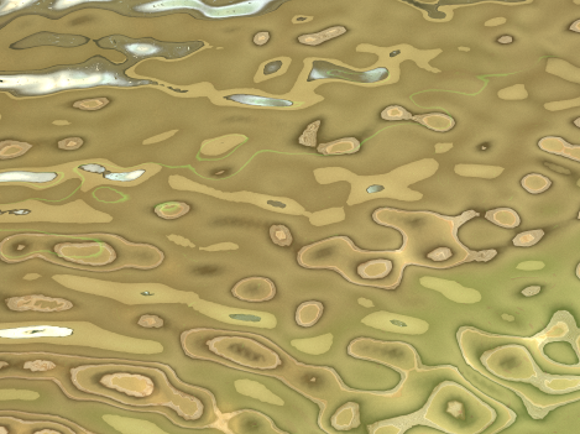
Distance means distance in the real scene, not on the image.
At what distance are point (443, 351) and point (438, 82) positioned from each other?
257 mm

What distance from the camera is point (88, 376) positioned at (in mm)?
702

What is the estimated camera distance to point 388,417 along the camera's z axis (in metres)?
0.68

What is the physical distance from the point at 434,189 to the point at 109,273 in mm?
242

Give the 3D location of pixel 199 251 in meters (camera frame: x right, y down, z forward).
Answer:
(-0.06, 0.02, 0.77)

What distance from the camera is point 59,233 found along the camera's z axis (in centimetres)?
78

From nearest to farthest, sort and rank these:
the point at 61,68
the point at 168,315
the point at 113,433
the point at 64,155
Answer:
1. the point at 113,433
2. the point at 168,315
3. the point at 64,155
4. the point at 61,68

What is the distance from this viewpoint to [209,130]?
0.85 metres

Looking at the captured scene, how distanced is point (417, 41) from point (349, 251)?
0.23 metres

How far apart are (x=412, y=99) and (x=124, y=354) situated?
31 centimetres

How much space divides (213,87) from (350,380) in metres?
0.29

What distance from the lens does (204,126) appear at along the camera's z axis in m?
0.85

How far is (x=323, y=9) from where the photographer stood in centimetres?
93

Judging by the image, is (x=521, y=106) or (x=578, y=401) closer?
(x=578, y=401)

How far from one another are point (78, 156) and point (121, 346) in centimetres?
19

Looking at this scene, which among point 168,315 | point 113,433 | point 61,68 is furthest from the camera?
point 61,68

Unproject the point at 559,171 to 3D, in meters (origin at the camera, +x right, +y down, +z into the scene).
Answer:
(0.20, -0.03, 0.82)

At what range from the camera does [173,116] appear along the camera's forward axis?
0.86 metres

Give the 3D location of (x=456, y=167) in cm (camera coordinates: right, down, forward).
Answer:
(12, -4, 82)

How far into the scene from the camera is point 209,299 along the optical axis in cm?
74

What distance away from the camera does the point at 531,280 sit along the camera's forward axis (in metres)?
0.75

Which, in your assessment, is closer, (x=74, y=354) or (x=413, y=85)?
(x=74, y=354)

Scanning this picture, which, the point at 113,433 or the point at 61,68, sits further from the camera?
the point at 61,68
